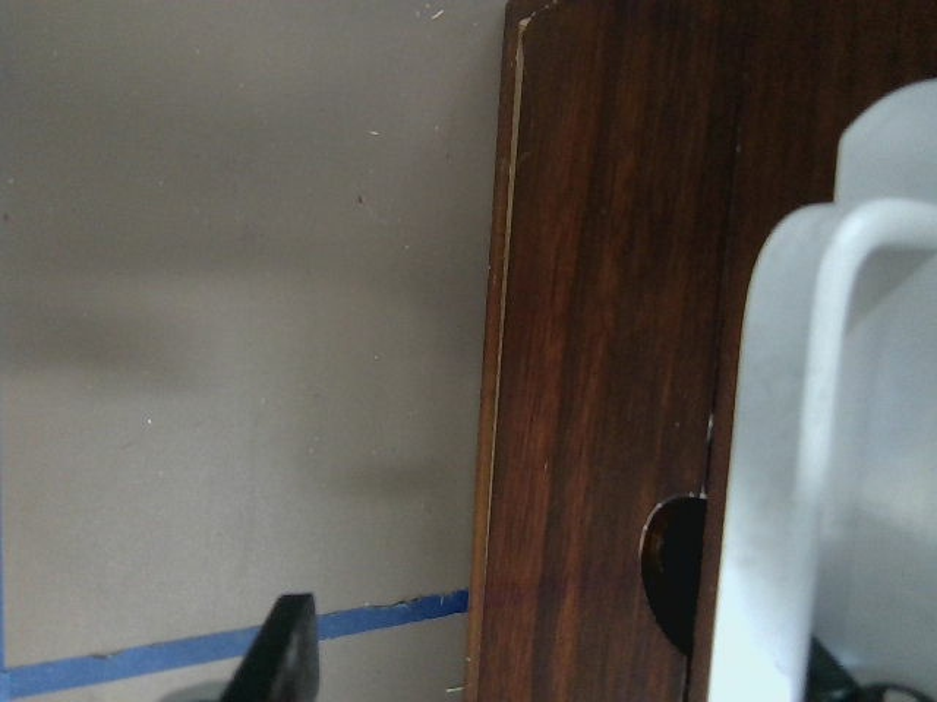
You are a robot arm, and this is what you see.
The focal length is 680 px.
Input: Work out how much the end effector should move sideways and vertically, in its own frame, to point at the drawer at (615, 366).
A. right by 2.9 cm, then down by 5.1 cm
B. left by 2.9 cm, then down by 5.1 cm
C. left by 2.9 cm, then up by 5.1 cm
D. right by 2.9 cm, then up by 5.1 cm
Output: D.
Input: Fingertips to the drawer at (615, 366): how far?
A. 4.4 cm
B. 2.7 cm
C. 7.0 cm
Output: C.
